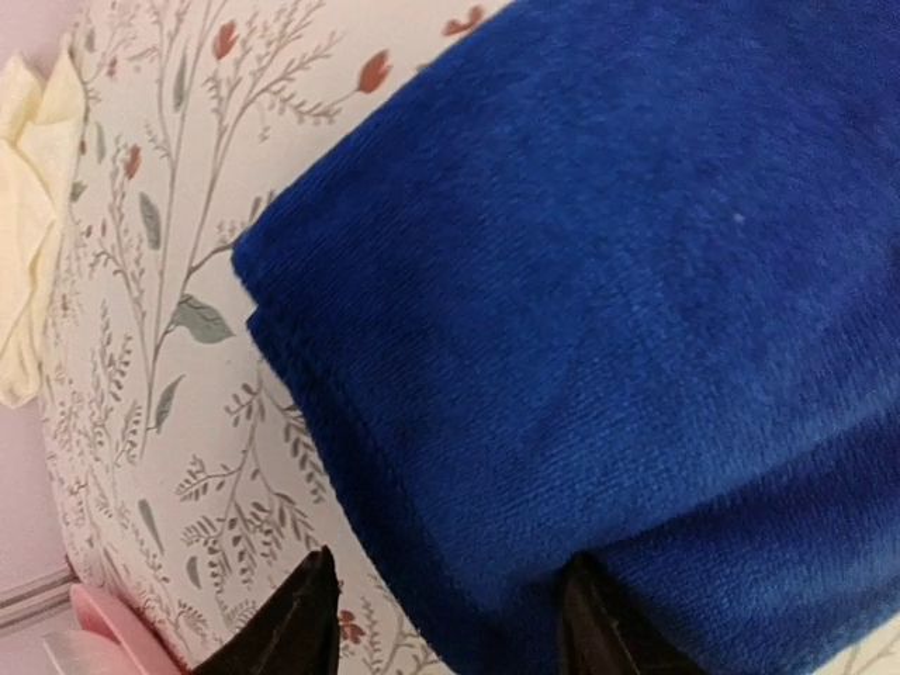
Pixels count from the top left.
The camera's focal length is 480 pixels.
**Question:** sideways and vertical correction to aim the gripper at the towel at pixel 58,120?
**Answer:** Left by 9.1 in, up by 4.5 in

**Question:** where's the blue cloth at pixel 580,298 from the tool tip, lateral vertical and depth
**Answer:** Right by 0.9 in, up by 2.2 in, forward by 0.7 in

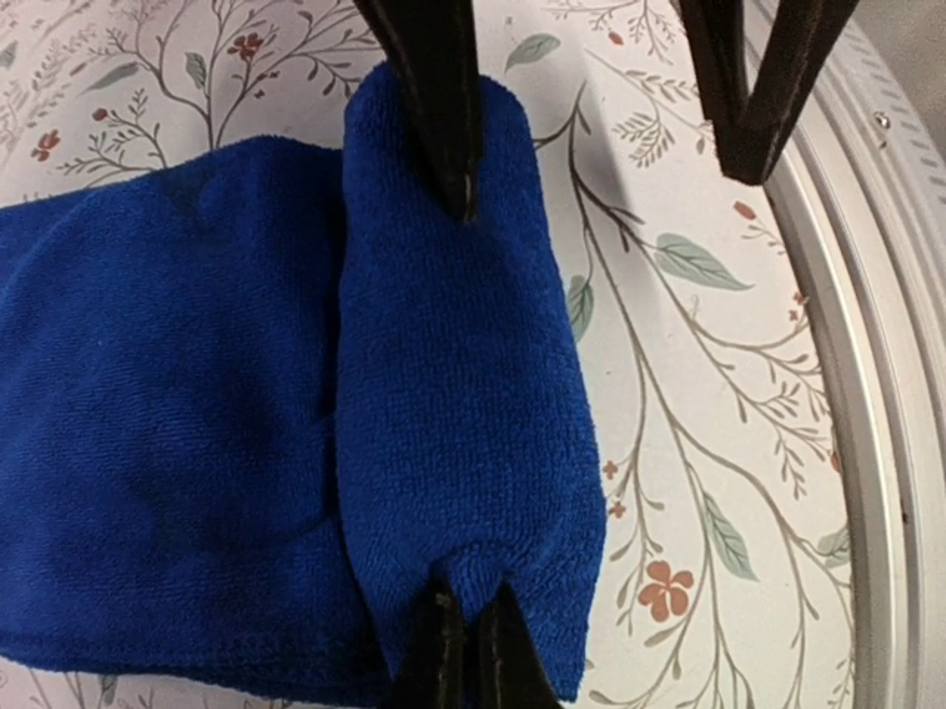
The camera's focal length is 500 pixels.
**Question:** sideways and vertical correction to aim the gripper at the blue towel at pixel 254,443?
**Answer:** Left by 1.9 in, up by 0.9 in

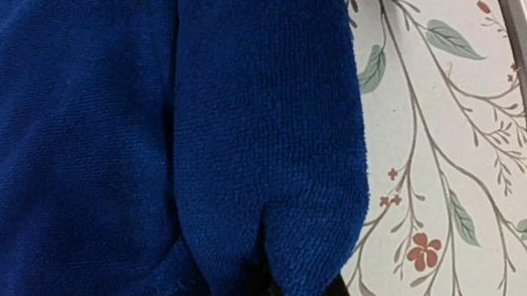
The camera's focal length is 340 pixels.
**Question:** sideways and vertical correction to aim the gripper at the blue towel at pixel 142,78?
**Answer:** Left by 2.1 in, up by 1.8 in

